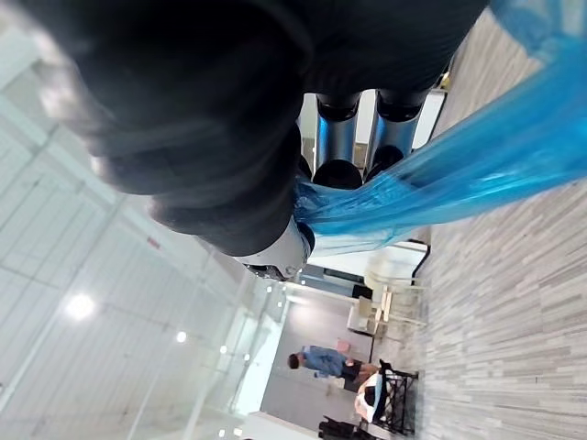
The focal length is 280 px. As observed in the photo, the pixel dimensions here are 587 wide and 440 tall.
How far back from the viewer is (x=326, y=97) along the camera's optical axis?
0.12 metres

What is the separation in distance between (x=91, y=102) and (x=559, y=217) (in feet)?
5.69

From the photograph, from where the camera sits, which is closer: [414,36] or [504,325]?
[414,36]

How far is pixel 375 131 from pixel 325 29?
0.239ft

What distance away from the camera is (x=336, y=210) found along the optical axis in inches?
4.24

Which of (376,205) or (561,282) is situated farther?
(561,282)

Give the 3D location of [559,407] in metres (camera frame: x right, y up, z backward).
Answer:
(1.033, -0.670, -1.006)

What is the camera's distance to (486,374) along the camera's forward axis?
1541mm

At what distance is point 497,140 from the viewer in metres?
0.08

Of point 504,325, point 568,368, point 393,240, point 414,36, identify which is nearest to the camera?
point 414,36

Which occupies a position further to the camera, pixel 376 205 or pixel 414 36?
pixel 376 205

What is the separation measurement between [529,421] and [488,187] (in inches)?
65.00

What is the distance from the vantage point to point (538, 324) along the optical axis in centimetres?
122.3

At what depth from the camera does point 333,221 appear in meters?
0.11

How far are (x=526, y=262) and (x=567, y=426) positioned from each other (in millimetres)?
731

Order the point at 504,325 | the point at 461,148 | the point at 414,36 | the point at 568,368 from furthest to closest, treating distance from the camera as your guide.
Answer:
the point at 504,325, the point at 568,368, the point at 461,148, the point at 414,36

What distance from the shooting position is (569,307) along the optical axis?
1.07 metres

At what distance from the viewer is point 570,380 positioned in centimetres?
99.1

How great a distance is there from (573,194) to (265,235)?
165.4 centimetres

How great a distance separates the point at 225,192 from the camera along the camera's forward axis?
71mm

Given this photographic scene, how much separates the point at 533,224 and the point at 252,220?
6.039 ft

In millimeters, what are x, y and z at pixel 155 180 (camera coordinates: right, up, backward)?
(-30, 11, -64)

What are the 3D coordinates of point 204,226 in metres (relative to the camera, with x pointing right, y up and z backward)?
(-0.023, 0.001, -0.079)
